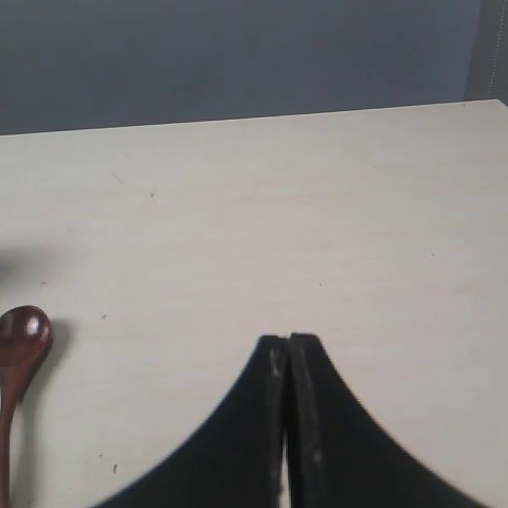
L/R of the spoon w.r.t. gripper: left
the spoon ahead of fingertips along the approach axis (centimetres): 20.0
